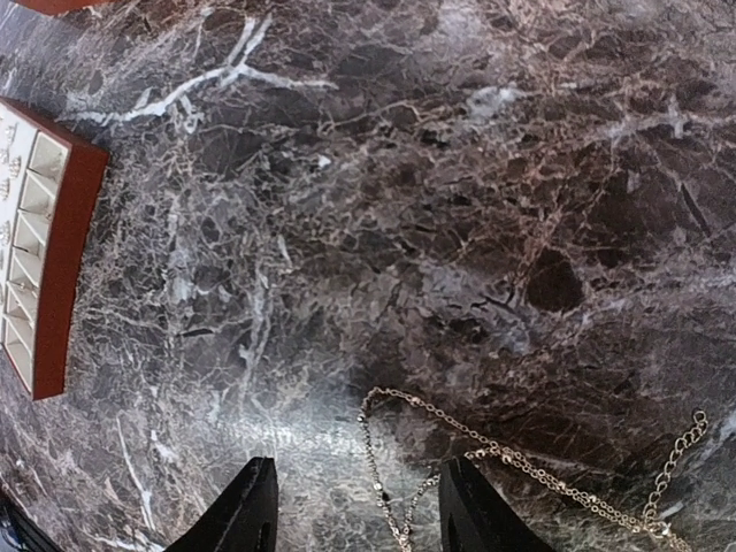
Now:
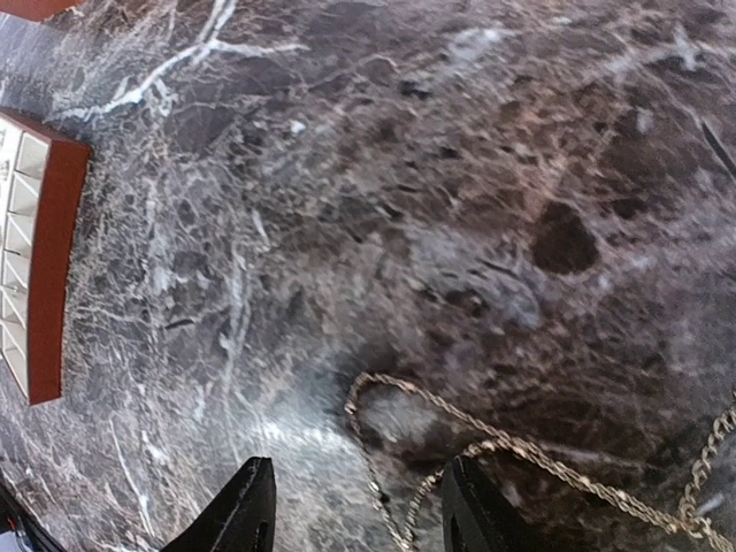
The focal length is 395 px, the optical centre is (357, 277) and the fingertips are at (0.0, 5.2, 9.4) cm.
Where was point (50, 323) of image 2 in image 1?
[58, 321]
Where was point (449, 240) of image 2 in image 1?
[456, 276]
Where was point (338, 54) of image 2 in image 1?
[365, 97]
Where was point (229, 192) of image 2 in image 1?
[254, 215]
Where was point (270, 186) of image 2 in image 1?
[295, 214]
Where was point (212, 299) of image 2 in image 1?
[233, 312]
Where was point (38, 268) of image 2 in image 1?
[51, 268]
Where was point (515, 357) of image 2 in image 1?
[507, 378]
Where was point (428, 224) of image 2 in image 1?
[439, 261]
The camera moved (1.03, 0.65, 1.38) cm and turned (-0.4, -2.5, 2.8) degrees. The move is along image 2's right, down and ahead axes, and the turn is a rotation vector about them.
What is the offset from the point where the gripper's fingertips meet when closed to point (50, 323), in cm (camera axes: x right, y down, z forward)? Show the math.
Match in image 1: (58, 321)
Lens distortion: too large to triangulate
Depth by eye ≈ 17.2 cm
Right of the camera ≈ -17.0 cm
Down from the camera ≈ 2.6 cm
Offset = (right, down, depth) - fingertips = (-17.0, 2.6, 17.2) - (0.0, 5.2, 9.4) = (-17.0, -2.6, 7.8) cm
Would closing now pinch that exact spot? no
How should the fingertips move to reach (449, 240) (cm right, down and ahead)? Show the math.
Match in image 1: (456, 276)
Lens distortion: small
Without the rotation = (456, 276) rotated by (0.4, 2.5, -2.8) degrees = (474, 268)
Shift in y = 268 - 240 = 28 px
Pixels from centre = 268 - 277 = -9 px
Depth = (focal length * move down - pixels from centre * move ahead) / shift = (395 * 0.65 - (-9) * 1.38) / 28 = (256.75 - (-12.42)) / 28 = 269.17 / 28 = 9.6 cm
Right of the camera = (x - centre x) * depth / focal length = (449 - 357) * 9.6 / 395 = 2.2 cm
Down from the camera = (y - centre y) * depth / focal length = (240 - 277) * 9.6 / 395 = -0.9 cm
Offset = (right, down, depth) - fingertips = (2.2, -0.9, 9.6) - (0.0, 5.2, 9.4) = (2.2, -6.1, 0.2) cm
Would closing now pinch that exact spot? no
